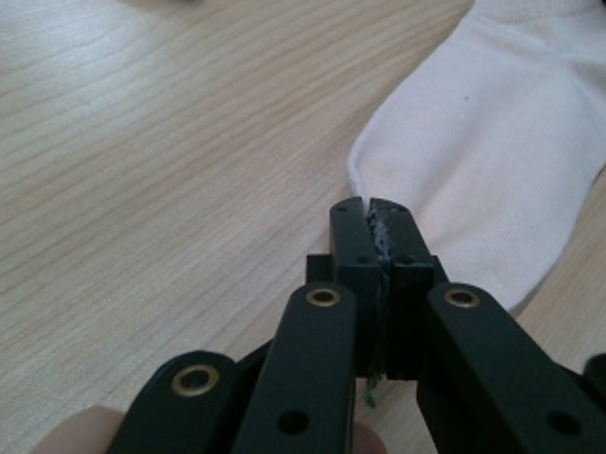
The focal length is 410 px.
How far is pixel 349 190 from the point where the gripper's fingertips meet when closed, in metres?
0.026

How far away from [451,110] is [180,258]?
0.106 m

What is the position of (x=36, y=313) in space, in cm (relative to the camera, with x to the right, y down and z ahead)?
(-6.8, 2.2, 10.9)

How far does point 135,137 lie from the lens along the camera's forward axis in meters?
0.138

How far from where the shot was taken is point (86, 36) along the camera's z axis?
158mm

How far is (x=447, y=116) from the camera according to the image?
0.144m

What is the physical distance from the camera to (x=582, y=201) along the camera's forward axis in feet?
0.462

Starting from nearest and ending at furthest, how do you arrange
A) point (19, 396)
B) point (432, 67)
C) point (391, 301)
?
1. point (391, 301)
2. point (19, 396)
3. point (432, 67)

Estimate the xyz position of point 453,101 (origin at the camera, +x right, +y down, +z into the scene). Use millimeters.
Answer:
(56, -47, 149)

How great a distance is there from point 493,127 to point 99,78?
143 mm

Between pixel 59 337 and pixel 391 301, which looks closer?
pixel 391 301

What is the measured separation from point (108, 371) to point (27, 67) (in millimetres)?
112

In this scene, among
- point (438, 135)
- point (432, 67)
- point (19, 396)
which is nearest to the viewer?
point (19, 396)

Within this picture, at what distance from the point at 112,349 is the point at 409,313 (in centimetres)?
7.5

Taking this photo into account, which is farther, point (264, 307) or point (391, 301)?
point (264, 307)

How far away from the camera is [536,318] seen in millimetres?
117

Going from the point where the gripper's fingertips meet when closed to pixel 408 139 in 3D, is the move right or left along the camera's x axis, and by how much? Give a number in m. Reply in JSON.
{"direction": "right", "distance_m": 0.019}

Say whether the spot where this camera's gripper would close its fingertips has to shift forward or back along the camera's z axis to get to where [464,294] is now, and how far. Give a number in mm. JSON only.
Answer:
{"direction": "back", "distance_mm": 44}

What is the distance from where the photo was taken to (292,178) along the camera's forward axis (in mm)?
136

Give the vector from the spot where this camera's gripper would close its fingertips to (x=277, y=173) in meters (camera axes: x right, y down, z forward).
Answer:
(-0.024, -0.025, 0.024)

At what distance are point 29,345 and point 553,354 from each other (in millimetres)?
139

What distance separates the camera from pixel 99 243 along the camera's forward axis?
0.392 ft

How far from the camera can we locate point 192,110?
14.6 centimetres

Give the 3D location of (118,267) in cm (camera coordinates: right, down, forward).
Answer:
(-5.1, 1.1, 11.7)

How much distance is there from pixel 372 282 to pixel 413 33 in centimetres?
14.7

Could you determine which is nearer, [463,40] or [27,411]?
[27,411]

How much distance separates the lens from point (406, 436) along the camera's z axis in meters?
0.102
